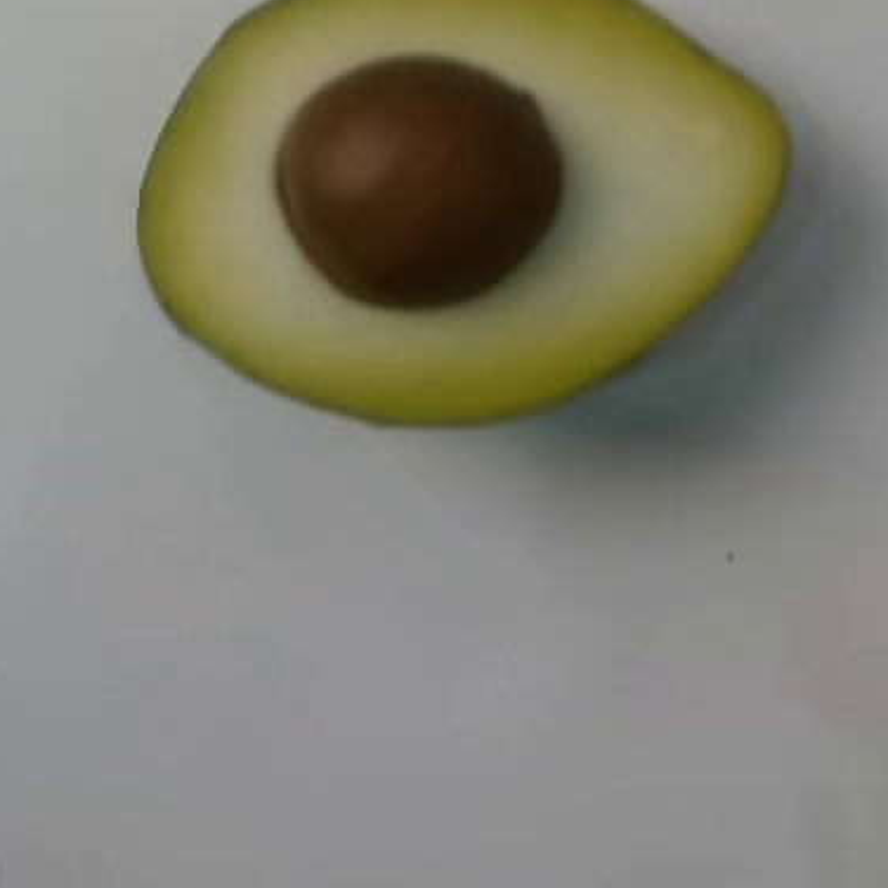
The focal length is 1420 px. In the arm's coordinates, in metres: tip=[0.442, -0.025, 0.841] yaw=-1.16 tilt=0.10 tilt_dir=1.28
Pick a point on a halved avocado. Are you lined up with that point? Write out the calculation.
Halved avocado: pixel (459, 185)
Spot straight below the gripper: (552, 439)
Gap right in the image: about -0.012 m
Gap up in the image: about 0.037 m
Image right, in the arm's axes = (cos(yaw), sin(yaw)) = (cos(-1.16), sin(-1.16)) = (0.399, -0.917)
Image up, in the arm's axes = (-sin(yaw), cos(yaw)) = (0.917, 0.399)
Move = gap right * image right + gap up * image up = -0.012 * (0.399, -0.917) + 0.037 * (0.917, 0.399) = (0.029, 0.026) m
Goal = tip + move = (0.442, -0.025) + (0.029, 0.026) = (0.471, 0.001) m
Length of the move = sqrt(0.029^2 + 0.026^2) = 0.039 m
Lined up (within 0.02 m)? 0.039 >= 0.02, so no
